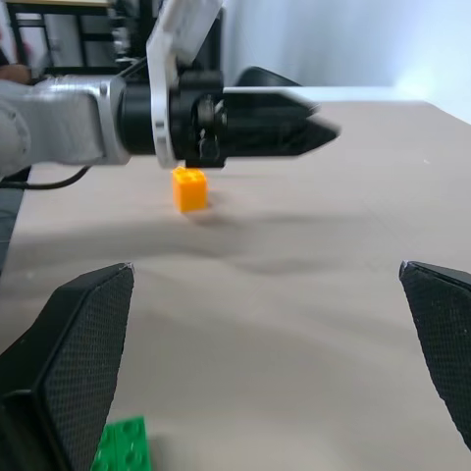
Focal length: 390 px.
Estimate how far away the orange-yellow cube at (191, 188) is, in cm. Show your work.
True span ≈ 3.7 cm
Edge pixels: (173, 190), (208, 188)
Span in pixels = √((208 - 173)² + (190 - 188)²) = 35 px
Depth = focal length × true span / span in pixels = 390 × 3.7 / 35 = 41.2 cm
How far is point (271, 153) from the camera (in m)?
0.270
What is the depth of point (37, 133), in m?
0.260
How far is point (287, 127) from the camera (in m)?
0.258
